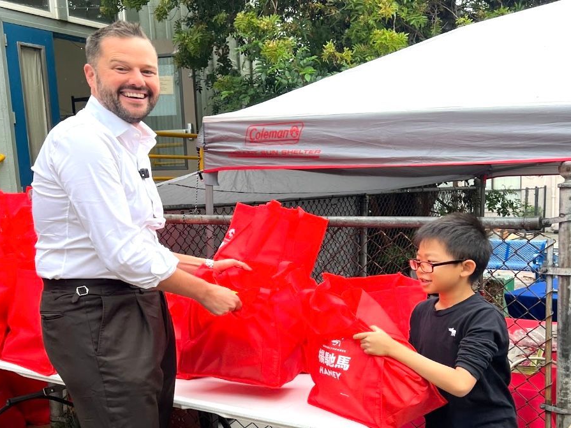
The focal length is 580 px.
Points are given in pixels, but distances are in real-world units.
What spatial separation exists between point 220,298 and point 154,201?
463mm

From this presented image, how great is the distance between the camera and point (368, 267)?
7.12m

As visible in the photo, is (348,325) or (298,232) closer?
(348,325)

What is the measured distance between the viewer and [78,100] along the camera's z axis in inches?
315

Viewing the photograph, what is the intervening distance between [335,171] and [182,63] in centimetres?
306

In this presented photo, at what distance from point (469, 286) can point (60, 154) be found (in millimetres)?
1532

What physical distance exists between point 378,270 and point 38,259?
5497 millimetres

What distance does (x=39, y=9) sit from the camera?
6.54 m

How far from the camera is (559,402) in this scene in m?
2.34

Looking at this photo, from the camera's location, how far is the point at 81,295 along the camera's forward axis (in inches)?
82.4

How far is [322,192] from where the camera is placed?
6.72 meters

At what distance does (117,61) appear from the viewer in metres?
2.13

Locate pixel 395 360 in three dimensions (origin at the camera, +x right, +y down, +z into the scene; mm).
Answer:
(372, 497, 1944)

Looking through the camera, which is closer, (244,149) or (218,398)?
(218,398)

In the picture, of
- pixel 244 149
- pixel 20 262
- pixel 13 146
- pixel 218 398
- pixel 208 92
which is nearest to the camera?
pixel 218 398

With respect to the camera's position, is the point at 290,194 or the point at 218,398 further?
the point at 290,194

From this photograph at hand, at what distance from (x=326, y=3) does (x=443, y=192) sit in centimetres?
320

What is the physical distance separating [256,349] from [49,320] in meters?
0.78

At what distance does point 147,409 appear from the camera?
213cm

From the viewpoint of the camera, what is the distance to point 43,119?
22.1 ft

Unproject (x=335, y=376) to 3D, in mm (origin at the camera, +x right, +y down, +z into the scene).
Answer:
(183, 588, 2087)

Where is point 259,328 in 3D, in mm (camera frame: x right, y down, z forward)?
(-103, 452, 2283)

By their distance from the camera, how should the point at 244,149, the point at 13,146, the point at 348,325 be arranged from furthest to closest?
1. the point at 13,146
2. the point at 244,149
3. the point at 348,325
